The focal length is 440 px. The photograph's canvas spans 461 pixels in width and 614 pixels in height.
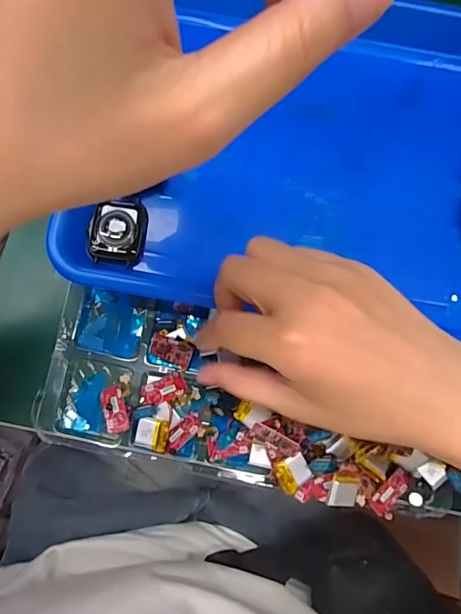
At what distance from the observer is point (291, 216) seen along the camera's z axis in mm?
314

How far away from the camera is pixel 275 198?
1.027 ft

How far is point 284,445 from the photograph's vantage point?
0.266 metres

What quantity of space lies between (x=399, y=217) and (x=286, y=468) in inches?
7.18

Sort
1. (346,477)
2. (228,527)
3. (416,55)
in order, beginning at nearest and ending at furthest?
1. (346,477)
2. (416,55)
3. (228,527)

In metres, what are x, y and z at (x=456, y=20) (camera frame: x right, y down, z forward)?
(0.162, -0.209, 0.330)

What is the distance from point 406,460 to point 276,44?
26.5 centimetres

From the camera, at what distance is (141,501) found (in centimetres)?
40.2

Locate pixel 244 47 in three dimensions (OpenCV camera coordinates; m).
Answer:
(0.003, -0.057, 0.095)

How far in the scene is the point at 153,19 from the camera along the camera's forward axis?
8.6cm

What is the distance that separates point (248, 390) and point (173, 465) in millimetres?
237

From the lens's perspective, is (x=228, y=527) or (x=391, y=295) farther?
(x=228, y=527)

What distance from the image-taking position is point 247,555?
14.92 inches

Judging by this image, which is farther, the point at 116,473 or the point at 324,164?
the point at 116,473

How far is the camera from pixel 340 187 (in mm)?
313

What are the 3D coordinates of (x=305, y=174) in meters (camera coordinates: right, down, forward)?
(0.050, -0.094, 0.311)

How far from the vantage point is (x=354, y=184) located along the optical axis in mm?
313

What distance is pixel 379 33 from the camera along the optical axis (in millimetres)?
339

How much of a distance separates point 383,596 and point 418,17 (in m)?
0.442

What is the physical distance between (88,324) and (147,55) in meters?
0.230

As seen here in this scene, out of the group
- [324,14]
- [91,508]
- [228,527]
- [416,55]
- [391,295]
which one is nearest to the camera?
[324,14]

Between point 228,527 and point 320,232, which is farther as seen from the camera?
point 228,527

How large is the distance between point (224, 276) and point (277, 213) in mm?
112
